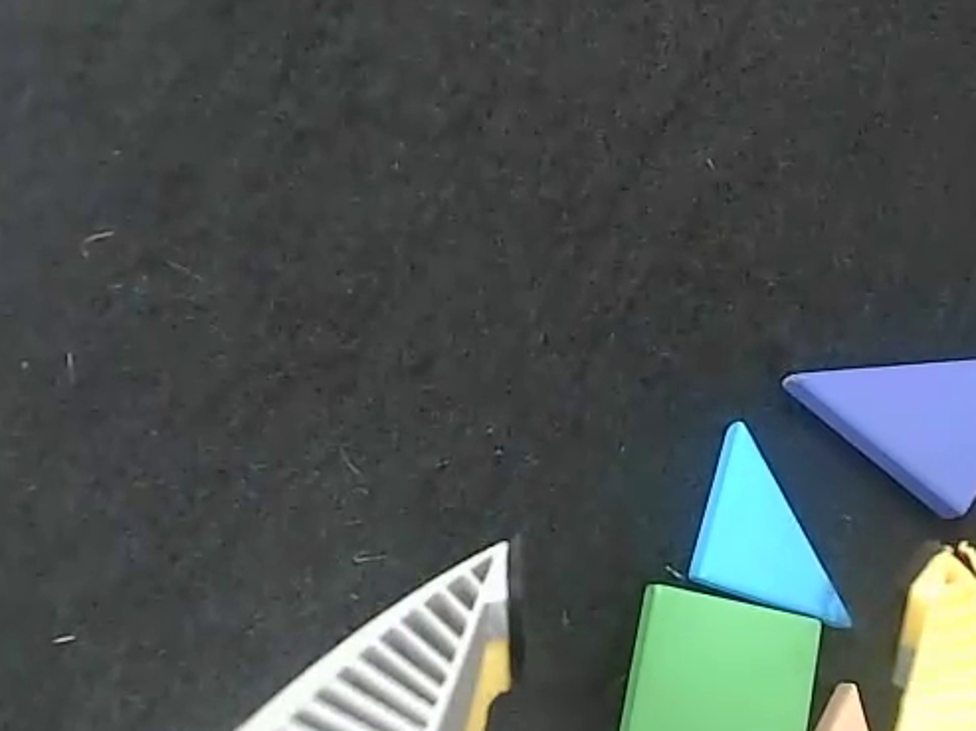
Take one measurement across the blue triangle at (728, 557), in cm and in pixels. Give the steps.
Real span ≈ 2.6 cm
Edges: (688, 580), (799, 519)
Span in pixels = √((799 − 688)² + (580 − 519)²) = 127 px
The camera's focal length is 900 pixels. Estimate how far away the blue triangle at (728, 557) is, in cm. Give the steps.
Depth = focal length × real span / span in pixels = 900 × 2.6 / 127 = 18.4 cm
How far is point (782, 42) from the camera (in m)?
0.216
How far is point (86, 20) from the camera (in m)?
0.186
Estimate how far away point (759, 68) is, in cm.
21.4
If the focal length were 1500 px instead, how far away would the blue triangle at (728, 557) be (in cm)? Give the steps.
Depth = focal length × real span / span in pixels = 1500 × 2.6 / 127 = 30.7 cm
